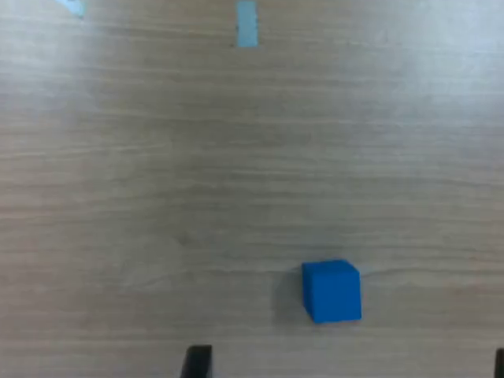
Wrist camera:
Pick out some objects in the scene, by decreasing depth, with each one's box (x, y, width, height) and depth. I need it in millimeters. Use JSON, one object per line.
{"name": "light blue tape strip", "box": [236, 1, 22, 46], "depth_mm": 257}
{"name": "blue cube", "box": [302, 260, 59, 63], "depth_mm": 248}

